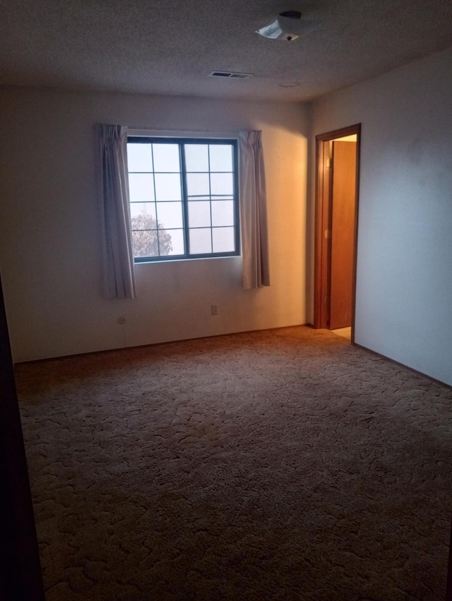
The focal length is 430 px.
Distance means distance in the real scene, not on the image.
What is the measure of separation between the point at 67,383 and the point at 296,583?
2.70m

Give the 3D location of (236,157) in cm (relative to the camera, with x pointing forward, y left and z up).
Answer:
(477, -11, 160)

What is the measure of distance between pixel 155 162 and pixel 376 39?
2394mm

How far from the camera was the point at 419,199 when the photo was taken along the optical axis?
3568mm

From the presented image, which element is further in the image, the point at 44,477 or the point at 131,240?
the point at 131,240

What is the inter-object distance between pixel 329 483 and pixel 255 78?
10.9ft

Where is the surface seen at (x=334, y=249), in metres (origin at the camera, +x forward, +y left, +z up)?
(5.02, -1.27, 0.60)

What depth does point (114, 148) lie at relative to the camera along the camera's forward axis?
4141 mm

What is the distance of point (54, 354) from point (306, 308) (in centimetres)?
297

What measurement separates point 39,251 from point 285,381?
2.64 m

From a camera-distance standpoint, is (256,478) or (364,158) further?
(364,158)

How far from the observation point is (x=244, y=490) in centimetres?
228

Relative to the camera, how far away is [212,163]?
4711 mm

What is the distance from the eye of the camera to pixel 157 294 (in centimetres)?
464

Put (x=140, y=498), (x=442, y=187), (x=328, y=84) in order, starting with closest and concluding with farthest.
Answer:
(x=140, y=498)
(x=442, y=187)
(x=328, y=84)

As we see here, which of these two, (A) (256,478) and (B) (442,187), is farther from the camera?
(B) (442,187)

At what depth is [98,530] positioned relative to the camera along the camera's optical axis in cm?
203

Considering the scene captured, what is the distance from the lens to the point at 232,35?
2.82 m

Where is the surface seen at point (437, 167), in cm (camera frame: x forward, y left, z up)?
(338, -167, 105)

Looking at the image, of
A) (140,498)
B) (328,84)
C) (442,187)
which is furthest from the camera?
(328,84)

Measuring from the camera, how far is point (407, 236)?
12.3 ft

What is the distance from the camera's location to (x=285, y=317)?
5.26m

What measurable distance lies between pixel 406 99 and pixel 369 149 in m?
0.57
